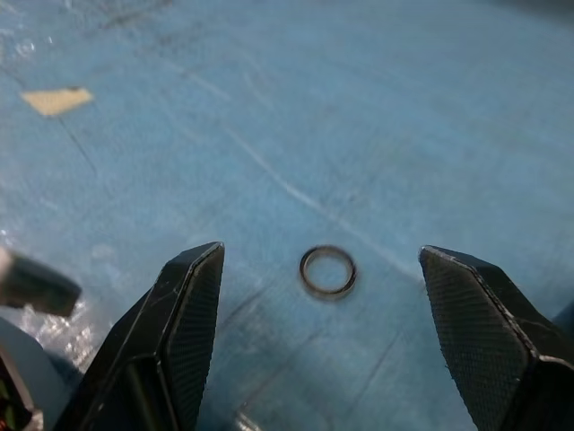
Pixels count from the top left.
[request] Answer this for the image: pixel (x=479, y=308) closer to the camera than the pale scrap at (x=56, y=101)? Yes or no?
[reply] yes
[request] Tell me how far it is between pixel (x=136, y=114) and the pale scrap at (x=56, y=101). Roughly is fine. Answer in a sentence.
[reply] The segment joining pixel (x=136, y=114) and the pale scrap at (x=56, y=101) has a length of 46 mm.
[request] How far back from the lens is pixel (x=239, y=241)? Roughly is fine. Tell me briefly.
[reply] The scene depth at pixel (x=239, y=241) is 137 mm.
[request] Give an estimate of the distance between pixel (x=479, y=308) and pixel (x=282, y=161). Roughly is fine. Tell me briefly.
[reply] distance from pixel (x=479, y=308) to pixel (x=282, y=161) is roughly 110 mm
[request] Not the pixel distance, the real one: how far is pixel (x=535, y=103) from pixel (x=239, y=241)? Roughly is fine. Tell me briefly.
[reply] The distance of pixel (x=535, y=103) from pixel (x=239, y=241) is about 189 mm.
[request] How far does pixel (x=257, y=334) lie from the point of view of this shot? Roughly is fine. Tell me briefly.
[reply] Pixel (x=257, y=334) is at a depth of 115 mm.
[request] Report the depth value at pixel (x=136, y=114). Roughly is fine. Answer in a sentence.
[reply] Seen from the camera, pixel (x=136, y=114) lies at a depth of 182 mm.
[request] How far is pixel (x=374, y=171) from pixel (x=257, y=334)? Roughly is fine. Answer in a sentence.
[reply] Pixel (x=257, y=334) lies at a distance from pixel (x=374, y=171) of about 91 mm.
